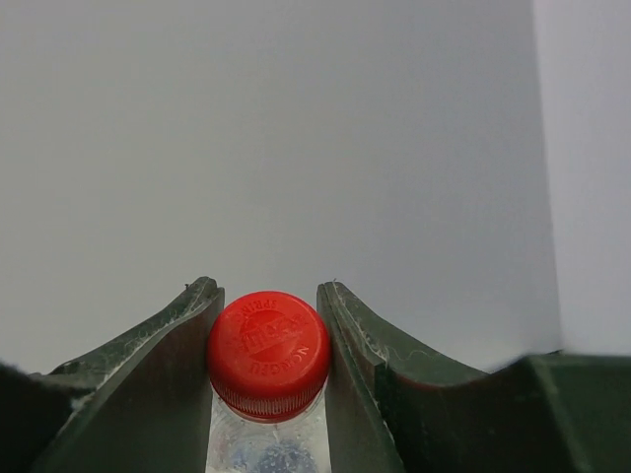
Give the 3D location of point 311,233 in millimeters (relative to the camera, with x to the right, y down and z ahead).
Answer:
(-7, -4, 552)

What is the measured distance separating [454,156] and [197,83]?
318 millimetres

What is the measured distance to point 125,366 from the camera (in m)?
0.071

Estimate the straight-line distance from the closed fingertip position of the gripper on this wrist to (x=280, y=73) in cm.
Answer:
36.8

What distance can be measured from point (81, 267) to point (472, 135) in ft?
1.668

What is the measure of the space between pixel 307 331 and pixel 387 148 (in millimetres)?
441

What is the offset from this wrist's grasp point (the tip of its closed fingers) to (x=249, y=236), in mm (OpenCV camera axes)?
(-67, -17, 389)

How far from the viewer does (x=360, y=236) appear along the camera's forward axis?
568mm

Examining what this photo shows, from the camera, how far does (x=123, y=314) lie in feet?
1.810

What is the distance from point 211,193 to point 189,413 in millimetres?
430

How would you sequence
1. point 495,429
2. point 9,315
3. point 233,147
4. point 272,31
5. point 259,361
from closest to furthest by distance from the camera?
point 495,429, point 259,361, point 272,31, point 233,147, point 9,315

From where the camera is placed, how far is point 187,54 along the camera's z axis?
0.433m

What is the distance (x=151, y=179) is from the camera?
48.2 centimetres

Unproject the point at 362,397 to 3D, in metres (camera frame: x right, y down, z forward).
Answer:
(0.008, 0.030, 0.080)

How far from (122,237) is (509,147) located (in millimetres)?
491

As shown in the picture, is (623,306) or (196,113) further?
(623,306)

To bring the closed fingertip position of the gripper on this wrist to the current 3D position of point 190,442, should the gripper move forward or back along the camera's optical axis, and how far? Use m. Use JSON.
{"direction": "back", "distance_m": 0.052}

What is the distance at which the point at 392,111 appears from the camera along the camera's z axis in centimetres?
50.4

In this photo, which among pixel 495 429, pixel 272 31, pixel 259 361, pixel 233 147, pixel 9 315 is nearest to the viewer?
pixel 495 429

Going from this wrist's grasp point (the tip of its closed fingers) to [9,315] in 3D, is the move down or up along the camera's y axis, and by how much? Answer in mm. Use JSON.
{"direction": "down", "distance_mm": 85}

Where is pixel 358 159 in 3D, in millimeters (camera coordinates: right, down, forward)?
(50, -93, 520)

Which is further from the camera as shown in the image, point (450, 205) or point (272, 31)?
point (450, 205)

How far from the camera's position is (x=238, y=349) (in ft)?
0.347

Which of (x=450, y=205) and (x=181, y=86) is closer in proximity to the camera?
(x=181, y=86)

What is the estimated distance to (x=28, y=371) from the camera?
0.559 m

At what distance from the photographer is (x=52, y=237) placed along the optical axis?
484mm
